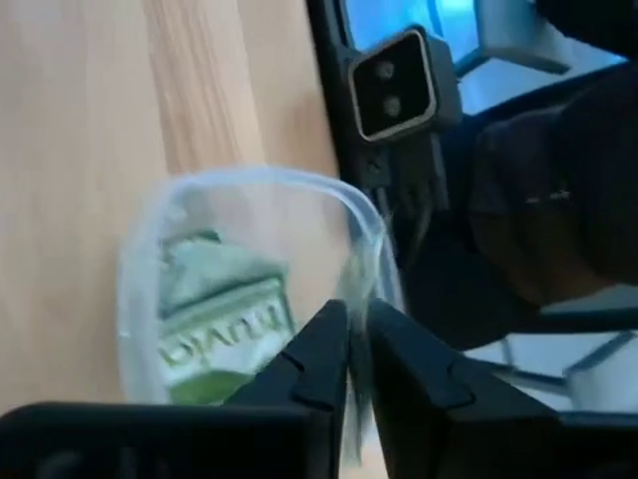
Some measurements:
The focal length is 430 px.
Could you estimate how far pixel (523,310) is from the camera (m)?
Depth: 0.714 m.

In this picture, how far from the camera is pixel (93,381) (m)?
Roughly 0.132 m.

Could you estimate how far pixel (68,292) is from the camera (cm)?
Roughly 13.2 cm.

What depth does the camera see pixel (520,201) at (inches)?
Estimated at 24.6 in.

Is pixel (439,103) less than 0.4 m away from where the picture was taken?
yes

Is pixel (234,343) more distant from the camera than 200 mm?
no

